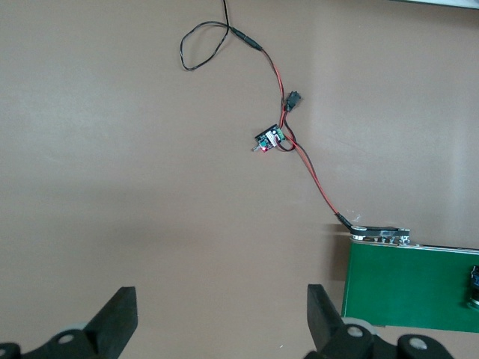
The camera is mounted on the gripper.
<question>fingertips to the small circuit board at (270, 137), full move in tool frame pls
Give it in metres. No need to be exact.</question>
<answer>0.06 to the right, then 0.11 up, then 0.40 forward</answer>
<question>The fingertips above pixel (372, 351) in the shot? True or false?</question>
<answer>True</answer>
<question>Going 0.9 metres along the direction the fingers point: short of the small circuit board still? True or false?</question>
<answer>False</answer>
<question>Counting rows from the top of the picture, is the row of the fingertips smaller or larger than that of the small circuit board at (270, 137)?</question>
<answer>Larger</answer>
